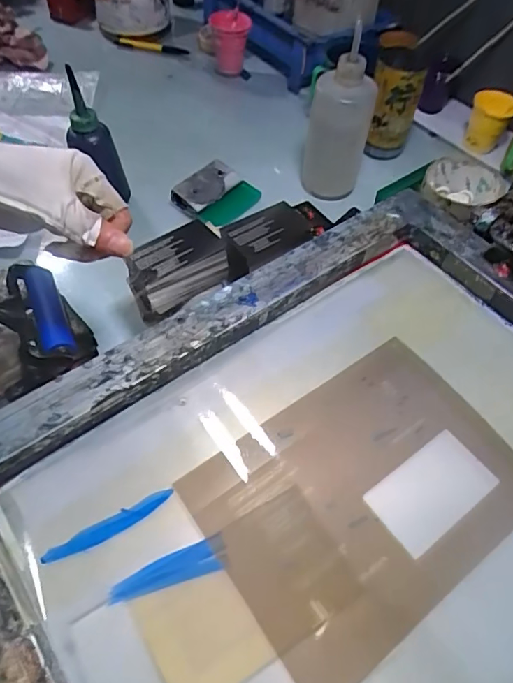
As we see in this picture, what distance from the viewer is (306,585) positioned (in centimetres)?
30.9

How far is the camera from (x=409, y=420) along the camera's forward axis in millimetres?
374

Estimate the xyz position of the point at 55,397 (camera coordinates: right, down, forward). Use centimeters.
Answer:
(-14.5, 4.0, 35.3)

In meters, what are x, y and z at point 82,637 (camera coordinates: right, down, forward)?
(-0.103, 0.176, 0.290)

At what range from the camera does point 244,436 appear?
1.187ft

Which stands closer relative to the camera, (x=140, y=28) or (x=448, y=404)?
(x=448, y=404)

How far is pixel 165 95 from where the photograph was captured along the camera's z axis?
0.850 meters

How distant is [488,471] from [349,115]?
430 mm

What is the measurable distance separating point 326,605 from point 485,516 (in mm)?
125

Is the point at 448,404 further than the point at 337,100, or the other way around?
the point at 337,100

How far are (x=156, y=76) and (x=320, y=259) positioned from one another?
0.658 metres

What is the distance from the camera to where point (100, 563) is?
1.027 feet

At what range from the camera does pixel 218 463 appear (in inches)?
13.94

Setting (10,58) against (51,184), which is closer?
(51,184)

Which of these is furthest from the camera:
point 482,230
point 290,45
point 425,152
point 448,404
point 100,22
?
point 100,22

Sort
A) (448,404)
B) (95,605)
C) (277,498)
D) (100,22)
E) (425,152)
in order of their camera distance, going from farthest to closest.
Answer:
1. (100,22)
2. (425,152)
3. (448,404)
4. (277,498)
5. (95,605)

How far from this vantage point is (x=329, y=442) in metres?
0.364

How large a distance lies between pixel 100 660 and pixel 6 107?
828mm

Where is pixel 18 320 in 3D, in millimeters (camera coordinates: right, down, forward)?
(-211, -18, 433)

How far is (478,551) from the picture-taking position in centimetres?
32.1

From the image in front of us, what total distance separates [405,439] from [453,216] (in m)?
0.244

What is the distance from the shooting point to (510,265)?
42.2 centimetres

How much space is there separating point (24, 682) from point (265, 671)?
0.130m
